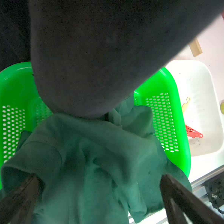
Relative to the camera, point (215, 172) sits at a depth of 0.435 m.
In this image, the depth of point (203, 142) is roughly 0.408 m.
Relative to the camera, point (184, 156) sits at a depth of 0.291 m.
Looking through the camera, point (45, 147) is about 0.104 m away.
